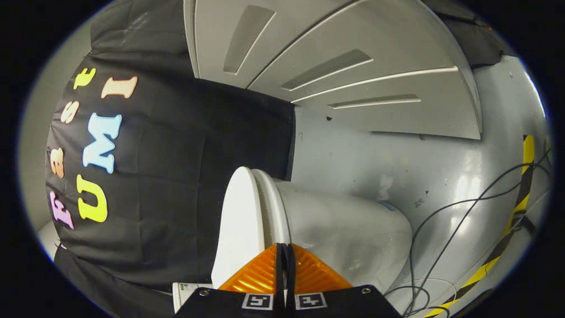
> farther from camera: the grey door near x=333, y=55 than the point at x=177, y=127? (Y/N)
N.
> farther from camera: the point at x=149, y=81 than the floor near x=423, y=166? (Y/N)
Y.
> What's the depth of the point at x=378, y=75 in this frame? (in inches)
Approximately 7.7 inches.
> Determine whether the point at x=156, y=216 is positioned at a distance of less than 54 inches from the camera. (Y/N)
Y.
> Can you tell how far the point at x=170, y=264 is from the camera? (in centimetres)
Approximately 78.9 centimetres.
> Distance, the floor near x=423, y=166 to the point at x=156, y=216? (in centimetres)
Approximately 124.2 centimetres.
